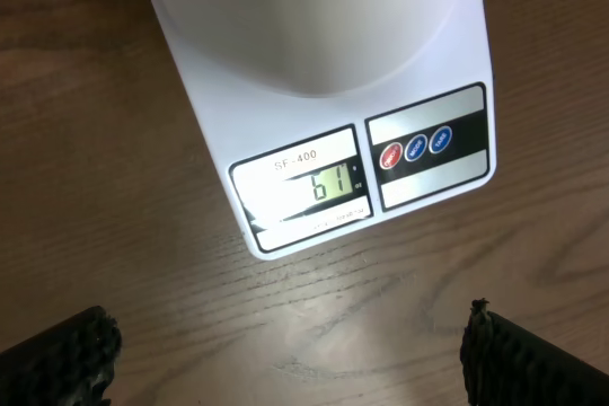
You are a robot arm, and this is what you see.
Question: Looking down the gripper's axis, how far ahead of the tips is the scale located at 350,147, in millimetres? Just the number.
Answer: 113

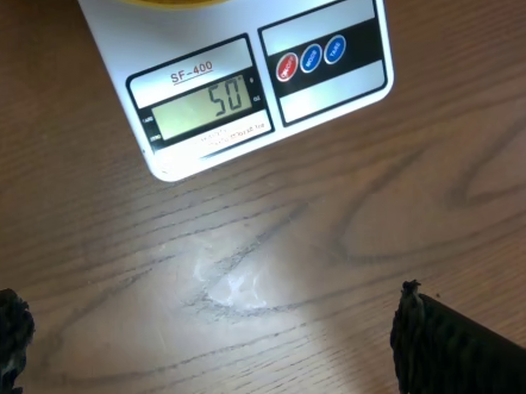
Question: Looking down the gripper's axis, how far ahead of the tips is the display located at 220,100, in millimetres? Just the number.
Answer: 135

